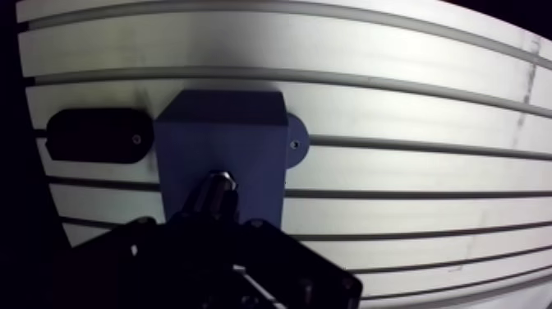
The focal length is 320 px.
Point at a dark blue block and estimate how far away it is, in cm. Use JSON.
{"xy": [221, 128], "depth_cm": 16.4}
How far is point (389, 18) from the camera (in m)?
0.206
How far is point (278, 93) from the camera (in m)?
0.219
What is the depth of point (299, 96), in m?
0.228
